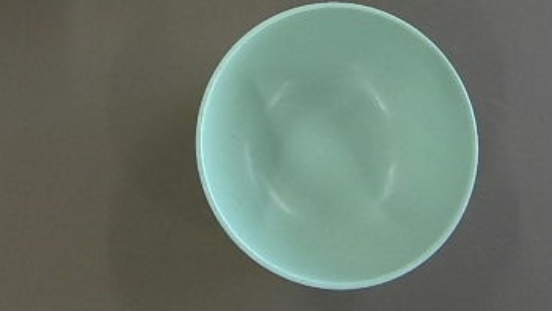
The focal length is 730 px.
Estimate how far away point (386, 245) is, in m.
0.359
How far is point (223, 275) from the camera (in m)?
0.378
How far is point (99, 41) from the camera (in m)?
0.397
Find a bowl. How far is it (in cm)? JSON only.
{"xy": [337, 124], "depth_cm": 39.9}
